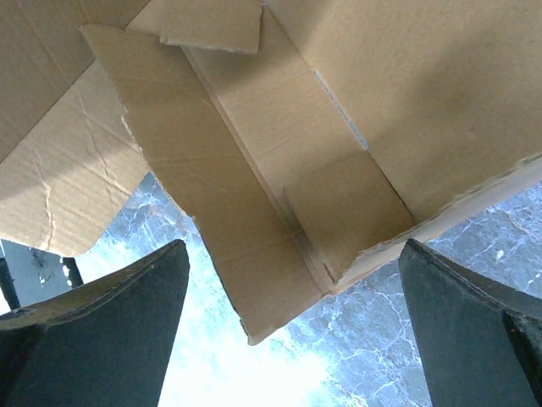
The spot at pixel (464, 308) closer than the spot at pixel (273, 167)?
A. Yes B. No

A

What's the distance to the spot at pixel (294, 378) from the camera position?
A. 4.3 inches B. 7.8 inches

B

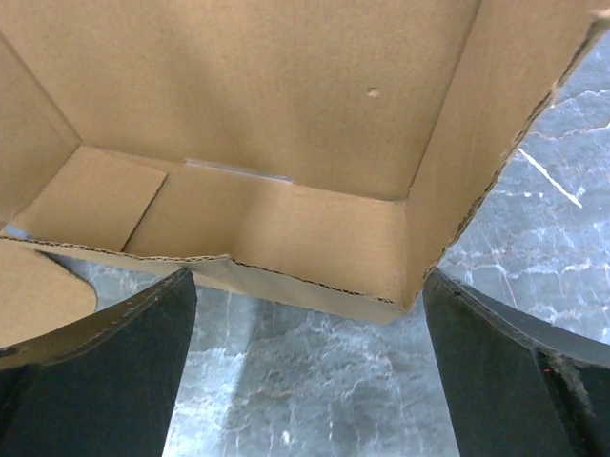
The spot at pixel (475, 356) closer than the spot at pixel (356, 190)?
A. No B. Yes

B

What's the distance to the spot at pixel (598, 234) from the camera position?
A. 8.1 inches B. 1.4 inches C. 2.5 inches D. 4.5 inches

A

